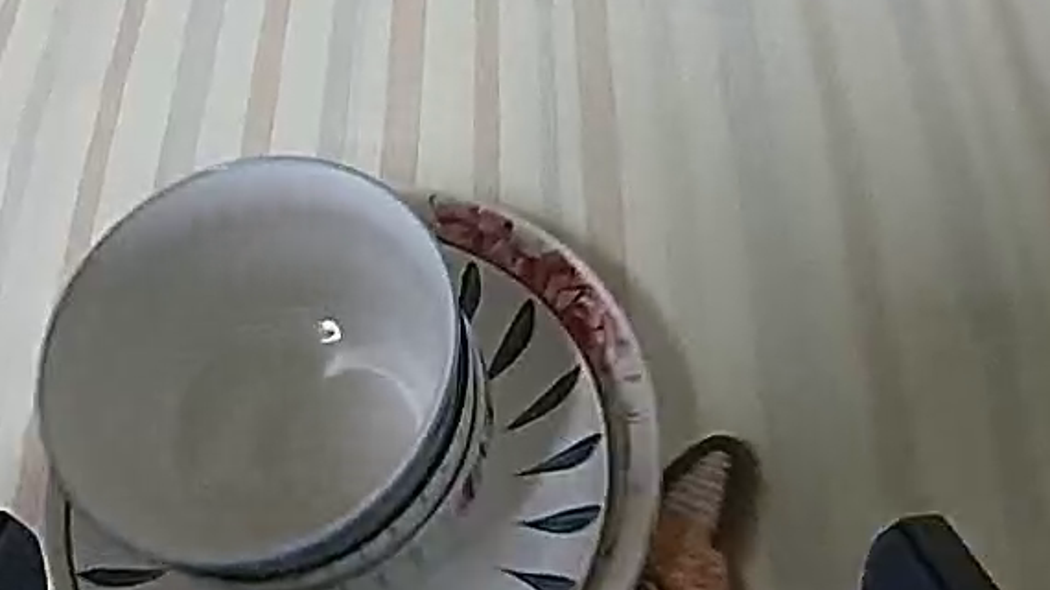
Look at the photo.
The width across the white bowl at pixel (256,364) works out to 0.115 m.
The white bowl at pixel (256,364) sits 0.339 m from the camera.
